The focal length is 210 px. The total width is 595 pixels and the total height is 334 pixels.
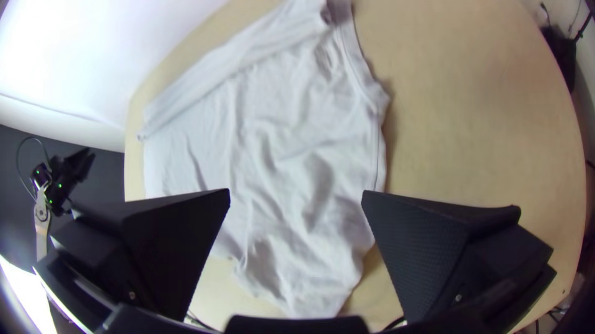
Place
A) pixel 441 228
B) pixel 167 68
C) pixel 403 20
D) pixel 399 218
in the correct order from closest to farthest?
pixel 441 228 → pixel 399 218 → pixel 403 20 → pixel 167 68

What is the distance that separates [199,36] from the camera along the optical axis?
467mm

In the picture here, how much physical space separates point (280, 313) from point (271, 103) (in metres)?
0.322

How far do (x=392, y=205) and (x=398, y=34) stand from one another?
0.787ft

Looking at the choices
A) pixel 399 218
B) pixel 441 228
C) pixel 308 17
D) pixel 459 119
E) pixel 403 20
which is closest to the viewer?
pixel 441 228

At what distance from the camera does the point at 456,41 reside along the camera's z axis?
7.35 inches

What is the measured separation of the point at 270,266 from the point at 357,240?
12.9cm

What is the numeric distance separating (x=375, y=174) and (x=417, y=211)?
16.4cm

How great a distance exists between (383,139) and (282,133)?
5.19 inches

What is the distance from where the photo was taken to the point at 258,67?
1.084ft

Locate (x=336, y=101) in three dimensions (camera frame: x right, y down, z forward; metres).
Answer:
(0.050, -0.050, 0.257)

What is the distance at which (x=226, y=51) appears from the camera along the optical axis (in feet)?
1.263

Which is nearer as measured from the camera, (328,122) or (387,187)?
(387,187)

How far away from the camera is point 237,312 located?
0.918 ft

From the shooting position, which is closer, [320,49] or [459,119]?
[459,119]

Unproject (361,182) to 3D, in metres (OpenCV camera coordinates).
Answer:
(0.071, 0.046, 0.225)

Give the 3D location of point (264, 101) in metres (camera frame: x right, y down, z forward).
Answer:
(-0.048, -0.059, 0.312)

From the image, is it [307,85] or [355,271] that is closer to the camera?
[355,271]

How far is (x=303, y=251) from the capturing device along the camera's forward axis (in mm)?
244

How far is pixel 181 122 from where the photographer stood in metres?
0.425

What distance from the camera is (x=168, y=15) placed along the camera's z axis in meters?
0.432

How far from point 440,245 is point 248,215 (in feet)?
0.937

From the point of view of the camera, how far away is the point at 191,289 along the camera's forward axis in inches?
2.48
